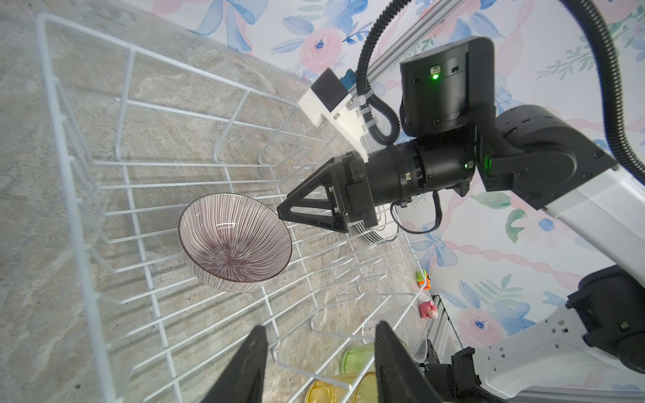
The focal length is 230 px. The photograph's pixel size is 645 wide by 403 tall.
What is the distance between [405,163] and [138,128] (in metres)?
0.315

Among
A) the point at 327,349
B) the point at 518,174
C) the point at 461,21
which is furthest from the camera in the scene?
the point at 461,21

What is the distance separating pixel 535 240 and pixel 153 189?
836 millimetres

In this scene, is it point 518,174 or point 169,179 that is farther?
point 169,179

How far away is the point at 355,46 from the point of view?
650mm

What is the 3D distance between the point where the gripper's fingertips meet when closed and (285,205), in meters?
0.165

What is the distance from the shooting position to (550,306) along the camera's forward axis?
59.2 centimetres

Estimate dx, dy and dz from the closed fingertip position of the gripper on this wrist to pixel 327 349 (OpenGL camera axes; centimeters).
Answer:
(1.7, -16.0, -26.3)

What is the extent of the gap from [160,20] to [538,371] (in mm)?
776

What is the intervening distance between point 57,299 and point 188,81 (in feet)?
1.000

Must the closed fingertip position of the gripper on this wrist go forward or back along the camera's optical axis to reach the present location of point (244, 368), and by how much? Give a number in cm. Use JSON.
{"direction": "back", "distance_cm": 2.4}

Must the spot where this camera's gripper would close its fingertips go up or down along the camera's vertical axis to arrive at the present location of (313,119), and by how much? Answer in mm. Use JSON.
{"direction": "up", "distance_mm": 133}

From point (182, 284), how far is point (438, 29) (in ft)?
2.821

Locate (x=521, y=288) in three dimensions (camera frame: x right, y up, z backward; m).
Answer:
(0.563, -0.211, -0.623)

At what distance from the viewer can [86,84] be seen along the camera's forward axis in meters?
0.254

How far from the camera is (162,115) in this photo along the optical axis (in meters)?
0.304

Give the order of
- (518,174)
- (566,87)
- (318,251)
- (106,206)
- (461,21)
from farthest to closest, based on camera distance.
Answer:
(461,21)
(566,87)
(318,251)
(106,206)
(518,174)

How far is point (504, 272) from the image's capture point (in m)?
0.641

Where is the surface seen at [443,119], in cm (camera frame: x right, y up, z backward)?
(11.0, 7.1, -19.6)

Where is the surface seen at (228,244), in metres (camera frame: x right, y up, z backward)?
(-0.103, -0.041, -0.262)

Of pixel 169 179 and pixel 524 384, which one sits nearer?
pixel 169 179

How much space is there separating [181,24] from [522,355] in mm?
767

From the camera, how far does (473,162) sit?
216 millimetres

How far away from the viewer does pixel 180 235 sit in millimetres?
210

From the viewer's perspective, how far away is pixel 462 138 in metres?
0.215

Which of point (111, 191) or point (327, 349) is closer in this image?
point (111, 191)

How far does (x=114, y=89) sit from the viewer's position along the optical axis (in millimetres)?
272
